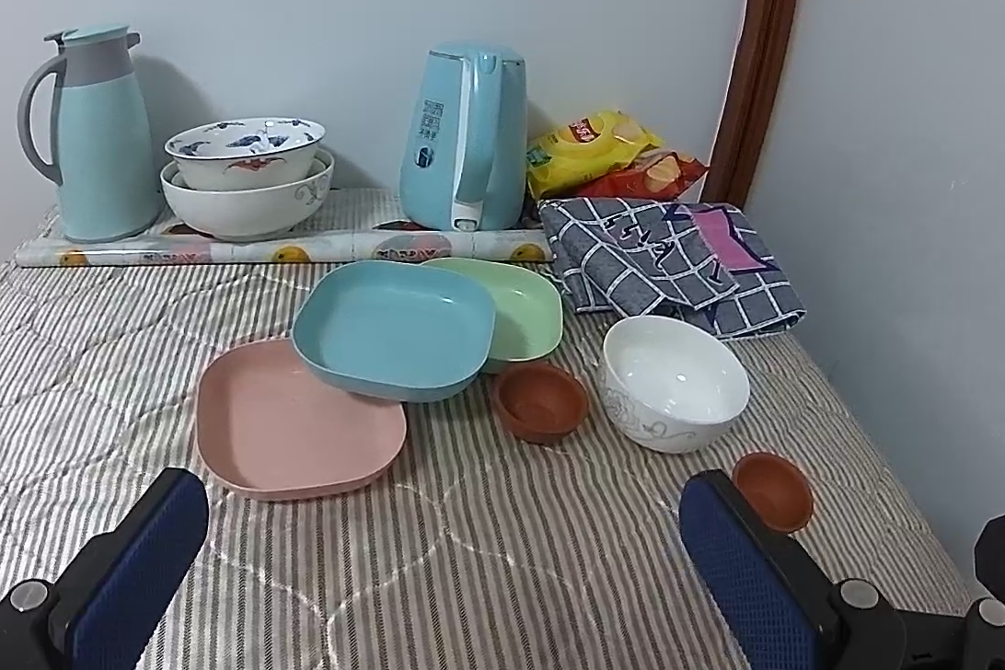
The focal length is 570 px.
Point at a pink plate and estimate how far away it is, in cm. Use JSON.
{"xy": [278, 434], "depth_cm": 38.2}
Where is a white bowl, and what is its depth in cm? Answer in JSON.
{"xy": [676, 388], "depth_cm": 43.6}
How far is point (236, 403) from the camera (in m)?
0.399
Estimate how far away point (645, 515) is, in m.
0.357
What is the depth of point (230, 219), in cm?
52.7
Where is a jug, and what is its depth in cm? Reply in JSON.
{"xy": [462, 177], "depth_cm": 54.1}
